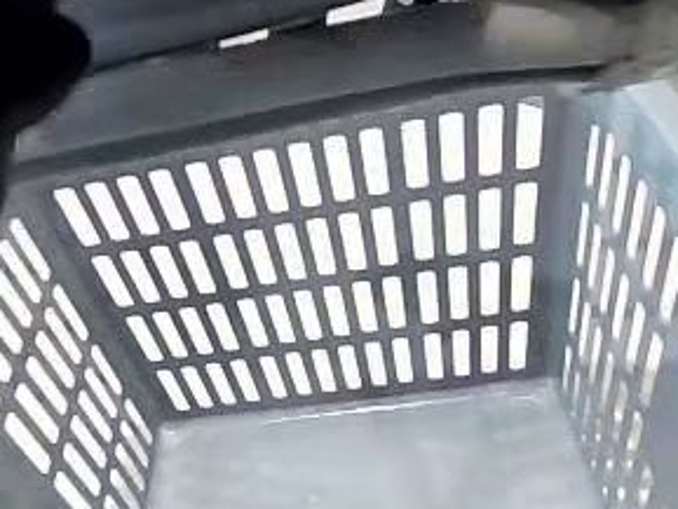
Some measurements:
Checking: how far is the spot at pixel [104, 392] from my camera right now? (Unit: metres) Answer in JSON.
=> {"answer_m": 0.348}
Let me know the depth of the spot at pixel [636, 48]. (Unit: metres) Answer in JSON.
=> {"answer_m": 0.105}
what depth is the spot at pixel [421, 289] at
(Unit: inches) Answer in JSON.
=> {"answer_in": 14.0}
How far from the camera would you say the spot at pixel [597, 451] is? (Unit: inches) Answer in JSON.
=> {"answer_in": 14.1}
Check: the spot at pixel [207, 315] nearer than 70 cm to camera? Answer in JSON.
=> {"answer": true}
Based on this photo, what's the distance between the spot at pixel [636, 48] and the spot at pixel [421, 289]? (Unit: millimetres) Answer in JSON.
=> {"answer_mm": 255}
